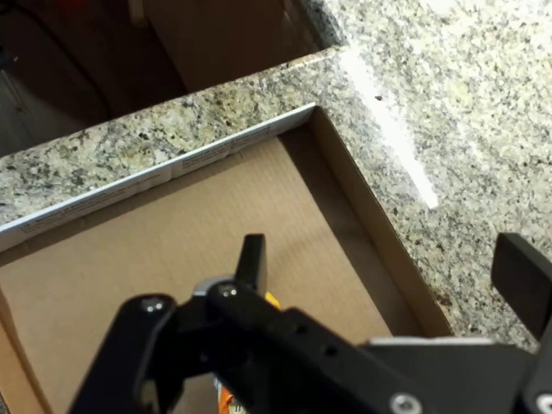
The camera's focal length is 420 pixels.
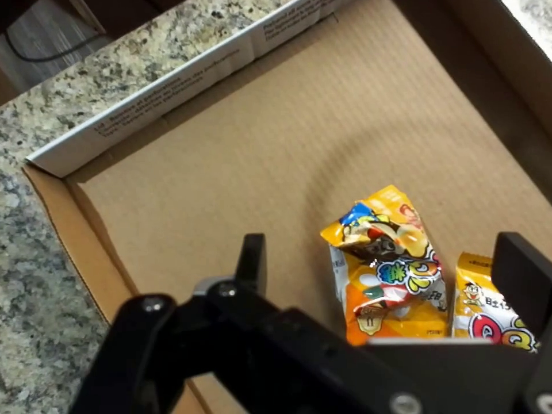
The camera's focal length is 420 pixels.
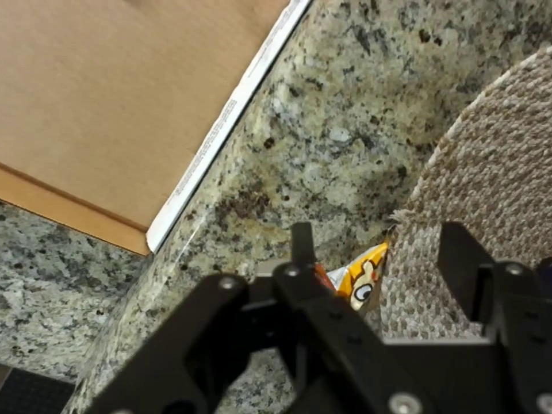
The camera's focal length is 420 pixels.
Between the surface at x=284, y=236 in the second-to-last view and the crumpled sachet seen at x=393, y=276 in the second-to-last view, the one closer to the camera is the crumpled sachet seen at x=393, y=276 in the second-to-last view.
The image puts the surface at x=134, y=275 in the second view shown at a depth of 29.8 cm.
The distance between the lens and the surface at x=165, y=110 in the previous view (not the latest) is 30.9 cm.
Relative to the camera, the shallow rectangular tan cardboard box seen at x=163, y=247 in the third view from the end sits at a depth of 38.0 cm.
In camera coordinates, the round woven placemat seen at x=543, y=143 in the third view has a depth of 33.9 cm.
